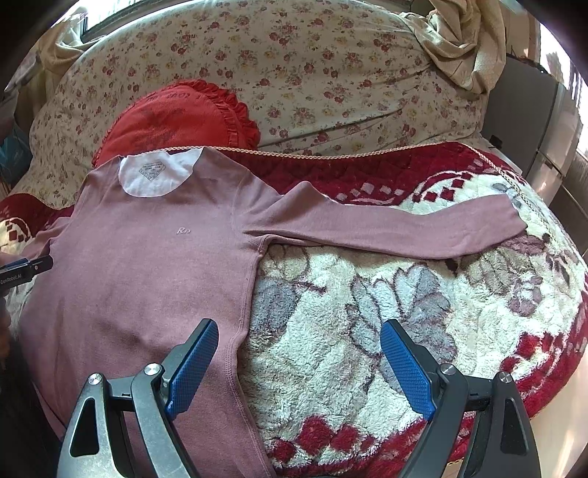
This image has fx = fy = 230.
Does the point at (129, 356) appear closer to the camera than the point at (404, 161) in this picture?
Yes

Calculate the distance from the point at (129, 356) to the point at (266, 313).
144 millimetres

I want to know how far the point at (173, 196) is from the camera.
303 millimetres

What is the distance between the camera and the point at (144, 145)?
317 millimetres

Depth to the point at (298, 408), please.
157 millimetres

Please determine whether the point at (266, 313) is closer to the camera than the point at (303, 189).
Yes

